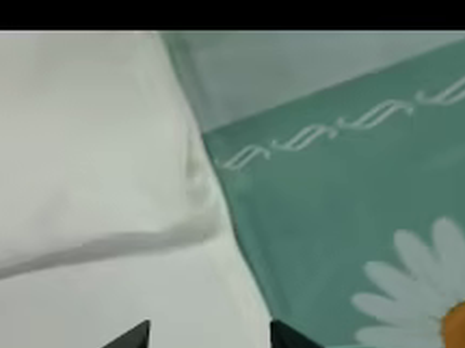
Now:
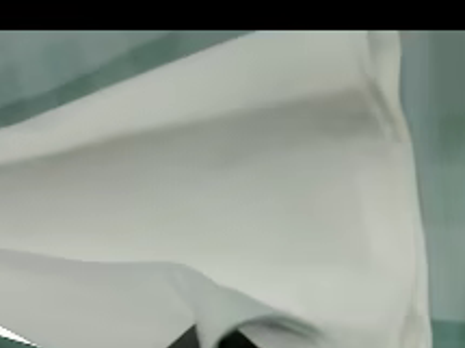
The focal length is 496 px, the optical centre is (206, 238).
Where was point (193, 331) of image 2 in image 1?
on the gripper
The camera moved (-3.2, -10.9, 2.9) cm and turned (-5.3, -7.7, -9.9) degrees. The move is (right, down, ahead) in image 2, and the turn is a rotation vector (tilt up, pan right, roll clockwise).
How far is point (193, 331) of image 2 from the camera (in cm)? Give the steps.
Same point in image 1: it moves with the camera, so can't triangulate
Depth ≈ 18.1 cm
